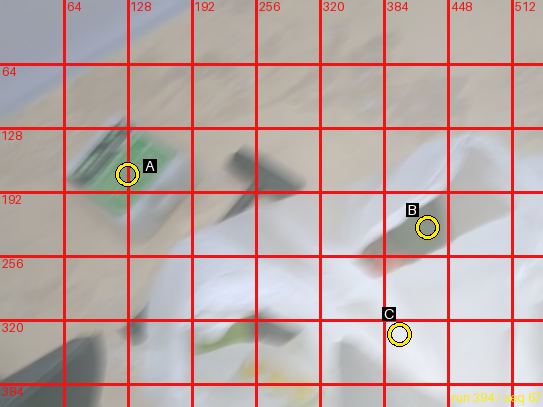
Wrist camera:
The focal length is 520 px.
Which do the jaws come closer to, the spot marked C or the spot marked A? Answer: Closer one's the spot marked C.
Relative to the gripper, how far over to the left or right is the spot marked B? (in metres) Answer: 0.146 m right, approximately.
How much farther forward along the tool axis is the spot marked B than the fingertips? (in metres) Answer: That'd be 0.197 m.
